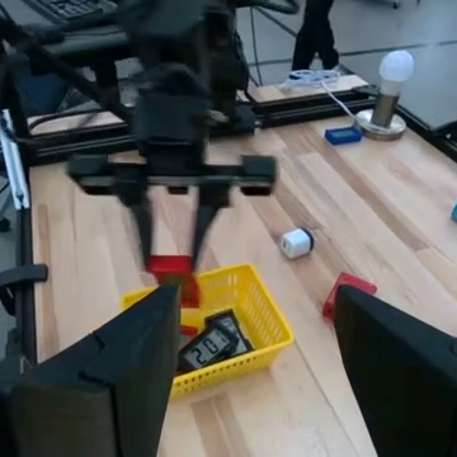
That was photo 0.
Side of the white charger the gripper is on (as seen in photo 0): left
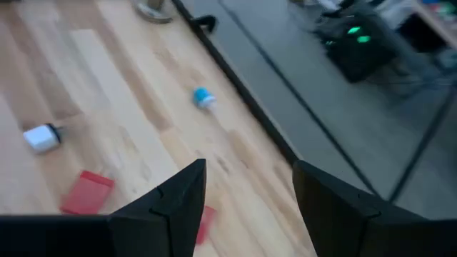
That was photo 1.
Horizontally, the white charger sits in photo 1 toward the left.
